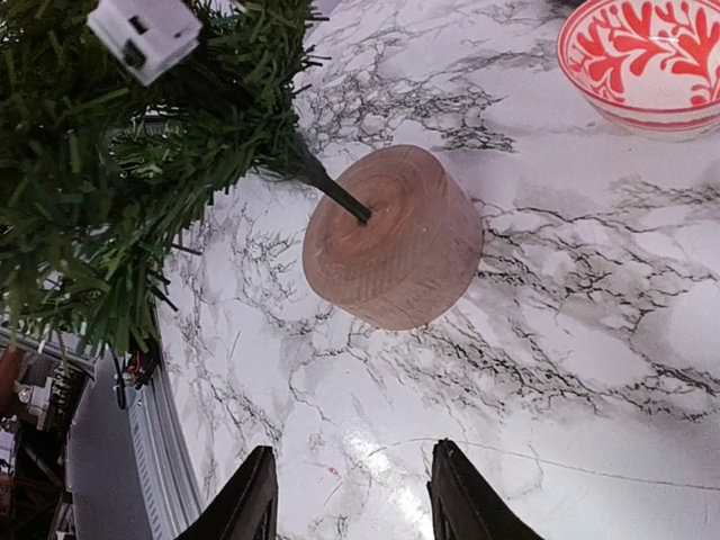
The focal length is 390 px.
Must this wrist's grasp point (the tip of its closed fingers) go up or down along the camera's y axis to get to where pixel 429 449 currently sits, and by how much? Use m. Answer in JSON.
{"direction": "down", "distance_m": 0.047}

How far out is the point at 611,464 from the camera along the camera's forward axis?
128 mm

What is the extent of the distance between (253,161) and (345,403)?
6.33 inches

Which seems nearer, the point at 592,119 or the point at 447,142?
the point at 592,119

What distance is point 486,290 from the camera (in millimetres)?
211

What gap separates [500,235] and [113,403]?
0.647 m

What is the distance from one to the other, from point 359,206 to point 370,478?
0.527 feet

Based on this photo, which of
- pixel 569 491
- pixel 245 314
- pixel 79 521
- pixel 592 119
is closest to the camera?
pixel 569 491

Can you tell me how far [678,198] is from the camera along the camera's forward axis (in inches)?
5.88

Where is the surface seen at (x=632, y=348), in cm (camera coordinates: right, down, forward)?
(13.0, 3.7, 14.4)

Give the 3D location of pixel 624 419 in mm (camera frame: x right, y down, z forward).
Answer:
(122, 67, 133)

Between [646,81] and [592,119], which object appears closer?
[646,81]

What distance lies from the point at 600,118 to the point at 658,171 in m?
0.056

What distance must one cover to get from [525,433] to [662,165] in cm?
16.2

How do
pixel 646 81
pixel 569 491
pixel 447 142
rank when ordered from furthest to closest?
1. pixel 447 142
2. pixel 646 81
3. pixel 569 491

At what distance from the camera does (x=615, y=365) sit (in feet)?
0.480

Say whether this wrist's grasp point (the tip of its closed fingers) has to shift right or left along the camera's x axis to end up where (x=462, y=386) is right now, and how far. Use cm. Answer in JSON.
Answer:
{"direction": "right", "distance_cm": 5.9}

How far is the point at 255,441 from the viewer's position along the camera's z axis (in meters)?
0.282

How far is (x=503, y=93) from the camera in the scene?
0.262m

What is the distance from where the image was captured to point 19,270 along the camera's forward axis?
3.69 inches

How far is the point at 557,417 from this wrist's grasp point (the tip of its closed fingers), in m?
0.116

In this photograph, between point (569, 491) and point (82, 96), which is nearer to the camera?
point (82, 96)

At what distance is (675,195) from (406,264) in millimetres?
153

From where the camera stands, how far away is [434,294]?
20.9 cm

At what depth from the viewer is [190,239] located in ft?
1.854

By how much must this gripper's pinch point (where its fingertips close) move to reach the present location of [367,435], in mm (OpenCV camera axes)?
(9, 51, 128)

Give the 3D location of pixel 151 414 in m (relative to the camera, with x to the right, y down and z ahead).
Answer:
(-0.256, 0.189, 0.429)
